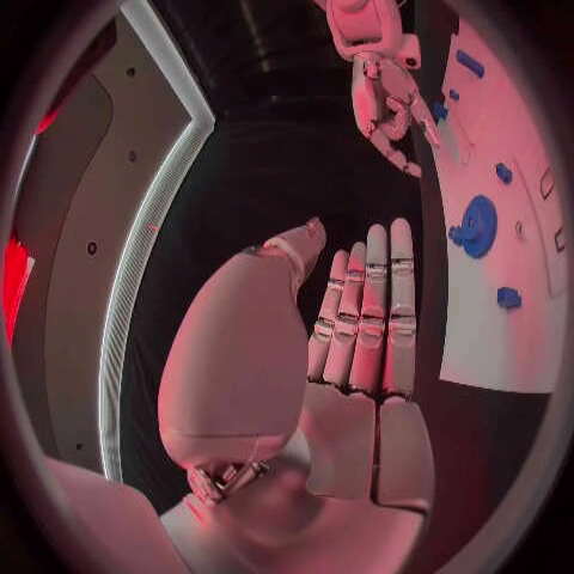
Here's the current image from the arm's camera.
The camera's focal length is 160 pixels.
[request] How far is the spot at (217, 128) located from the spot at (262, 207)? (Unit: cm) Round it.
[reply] Best guess: 115 cm.
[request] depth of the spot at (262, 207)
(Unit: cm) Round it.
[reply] Roughly 72 cm.
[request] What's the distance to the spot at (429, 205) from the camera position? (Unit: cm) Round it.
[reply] Maybe 30 cm.
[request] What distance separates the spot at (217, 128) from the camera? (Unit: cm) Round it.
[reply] Looks like 116 cm.
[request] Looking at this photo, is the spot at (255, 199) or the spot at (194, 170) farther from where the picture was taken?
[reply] The spot at (194, 170), by depth.
